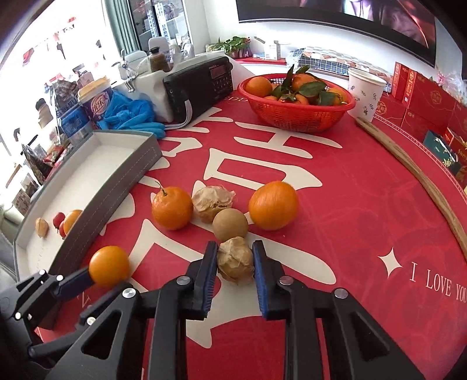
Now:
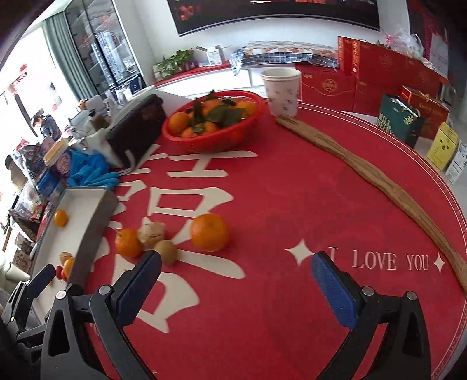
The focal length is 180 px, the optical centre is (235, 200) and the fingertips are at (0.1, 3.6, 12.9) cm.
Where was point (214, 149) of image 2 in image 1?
[299, 126]
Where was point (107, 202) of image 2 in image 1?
[148, 152]
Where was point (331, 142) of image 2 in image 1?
[407, 158]
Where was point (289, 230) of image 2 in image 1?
[379, 235]
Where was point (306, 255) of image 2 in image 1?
[395, 266]
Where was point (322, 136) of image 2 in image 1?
[400, 149]
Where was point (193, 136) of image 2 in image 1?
[283, 102]
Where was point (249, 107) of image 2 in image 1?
[343, 95]
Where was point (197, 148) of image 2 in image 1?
[282, 119]
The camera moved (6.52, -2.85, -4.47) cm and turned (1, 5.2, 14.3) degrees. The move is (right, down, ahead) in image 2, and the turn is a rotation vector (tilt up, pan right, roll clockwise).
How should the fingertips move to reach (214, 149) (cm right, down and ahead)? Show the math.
Match in image 1: (299, 126)
Lens distortion: too large to triangulate
Estimated depth ≈ 25.2 cm
Right of the camera ≈ -3.0 cm
Down from the camera ≈ -7.3 cm
From the fingertips = (right, down, depth) - fingertips = (-3.0, -7.3, 25.2) - (0.1, 3.6, 12.9) = (-3.1, -10.9, 12.3) cm
Between the fingers? no
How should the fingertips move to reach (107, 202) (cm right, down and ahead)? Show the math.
Match in image 1: (148, 152)
Lens distortion: too large to triangulate
Estimated depth ≈ 23.1 cm
Right of the camera ≈ -19.9 cm
Down from the camera ≈ 0.4 cm
From the fingertips = (right, down, depth) - fingertips = (-19.9, 0.4, 23.1) - (0.1, 3.6, 12.9) = (-20.0, -3.2, 10.2) cm
Between the fingers? no
